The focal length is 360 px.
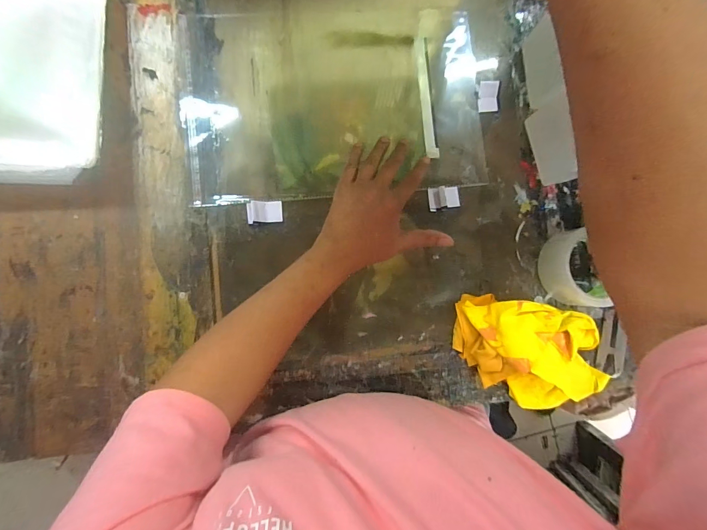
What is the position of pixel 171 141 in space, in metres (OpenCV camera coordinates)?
(-0.227, -0.154, 0.443)

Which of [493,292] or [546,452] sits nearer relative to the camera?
[493,292]

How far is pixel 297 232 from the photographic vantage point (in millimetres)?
450

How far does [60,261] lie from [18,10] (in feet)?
0.906

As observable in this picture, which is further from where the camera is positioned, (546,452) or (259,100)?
(546,452)

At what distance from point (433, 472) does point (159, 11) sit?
1.959ft

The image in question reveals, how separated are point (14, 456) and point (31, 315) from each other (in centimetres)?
15.9

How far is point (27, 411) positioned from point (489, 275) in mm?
580

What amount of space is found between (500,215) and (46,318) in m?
0.575

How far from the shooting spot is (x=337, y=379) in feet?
1.441

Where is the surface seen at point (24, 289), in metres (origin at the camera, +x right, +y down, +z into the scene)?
(-0.387, 0.029, 0.418)

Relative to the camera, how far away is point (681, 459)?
181 millimetres

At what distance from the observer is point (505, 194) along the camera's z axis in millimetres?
476

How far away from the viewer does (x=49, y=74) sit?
0.392m

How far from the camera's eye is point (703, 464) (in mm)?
172

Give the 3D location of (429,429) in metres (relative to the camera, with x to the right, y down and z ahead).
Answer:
(0.069, 0.150, 0.325)

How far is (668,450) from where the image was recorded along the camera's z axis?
18.8cm

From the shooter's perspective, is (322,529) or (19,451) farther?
(19,451)

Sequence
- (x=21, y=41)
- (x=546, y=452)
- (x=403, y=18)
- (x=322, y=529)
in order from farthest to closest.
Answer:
1. (x=546, y=452)
2. (x=403, y=18)
3. (x=21, y=41)
4. (x=322, y=529)

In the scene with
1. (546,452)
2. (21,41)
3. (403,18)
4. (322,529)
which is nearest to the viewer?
(322,529)

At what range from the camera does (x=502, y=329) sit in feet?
1.380

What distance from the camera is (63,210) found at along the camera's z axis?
430 millimetres

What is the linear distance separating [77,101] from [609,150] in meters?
0.501
